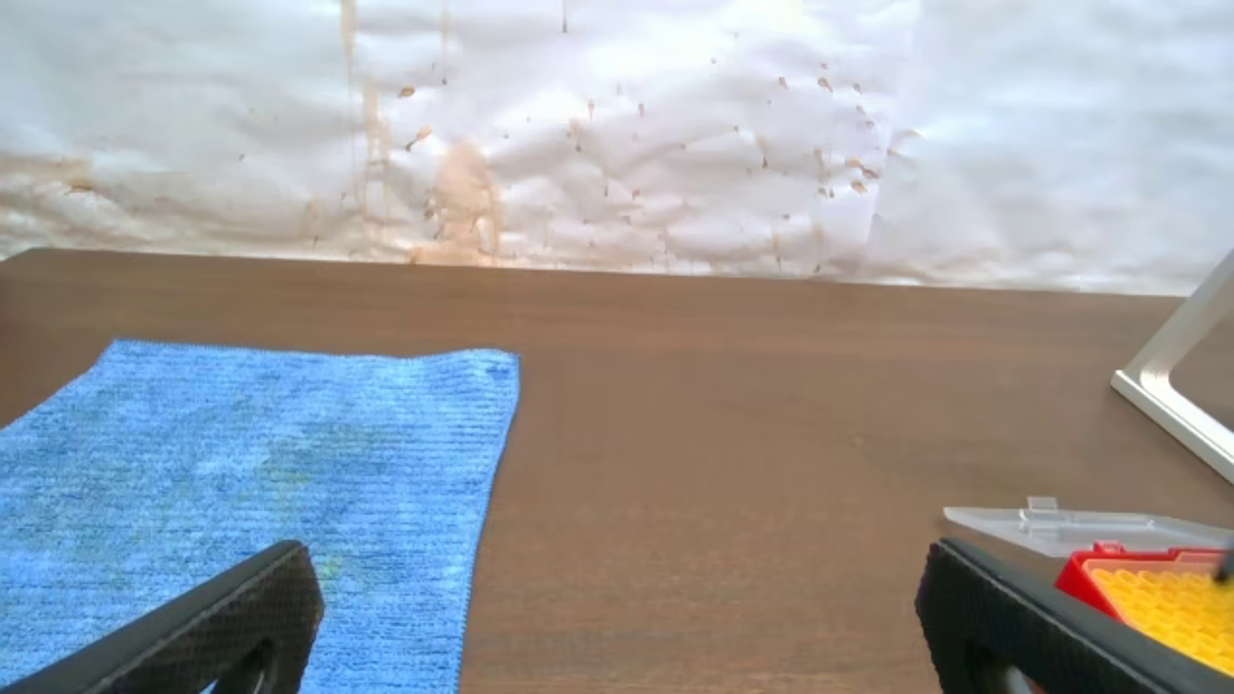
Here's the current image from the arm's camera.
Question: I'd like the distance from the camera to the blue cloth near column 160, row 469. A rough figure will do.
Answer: 344 millimeters

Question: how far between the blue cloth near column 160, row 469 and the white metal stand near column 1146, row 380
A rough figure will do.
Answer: 649 millimeters

